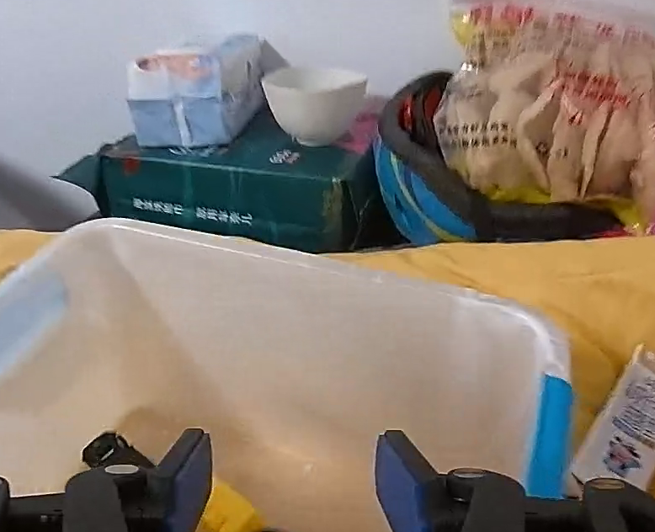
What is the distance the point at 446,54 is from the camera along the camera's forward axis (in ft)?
2.10

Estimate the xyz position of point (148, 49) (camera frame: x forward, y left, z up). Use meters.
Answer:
(0.751, 0.226, 0.281)

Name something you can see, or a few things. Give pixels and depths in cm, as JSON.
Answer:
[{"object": "white plastic bin", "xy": [303, 313], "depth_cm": 32.5}, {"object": "yellow cloth", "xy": [581, 279], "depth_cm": 41.1}, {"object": "snack bag", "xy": [564, 111], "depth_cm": 46.4}, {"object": "green box", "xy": [244, 204], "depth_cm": 57.7}, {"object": "yellow block", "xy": [231, 511], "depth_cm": 31.9}, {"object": "white bowl", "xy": [316, 98], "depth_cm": 56.6}]

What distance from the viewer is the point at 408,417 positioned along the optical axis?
1.092 ft

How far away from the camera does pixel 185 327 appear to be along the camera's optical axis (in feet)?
1.19

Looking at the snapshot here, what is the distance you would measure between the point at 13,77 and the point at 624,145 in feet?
2.71

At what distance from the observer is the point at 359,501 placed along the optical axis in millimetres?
347

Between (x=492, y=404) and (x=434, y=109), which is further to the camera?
(x=434, y=109)

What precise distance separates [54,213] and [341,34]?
0.56 meters

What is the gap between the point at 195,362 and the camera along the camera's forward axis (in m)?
0.37

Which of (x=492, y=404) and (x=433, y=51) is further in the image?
(x=433, y=51)

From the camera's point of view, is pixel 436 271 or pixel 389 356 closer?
pixel 389 356

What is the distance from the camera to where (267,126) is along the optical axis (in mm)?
643

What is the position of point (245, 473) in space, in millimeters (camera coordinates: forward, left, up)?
(365, 49, -126)

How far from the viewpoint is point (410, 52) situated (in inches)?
25.65

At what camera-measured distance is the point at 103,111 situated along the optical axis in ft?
2.69

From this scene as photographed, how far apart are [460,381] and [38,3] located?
2.559 ft

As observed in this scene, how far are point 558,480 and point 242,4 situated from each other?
2.110ft
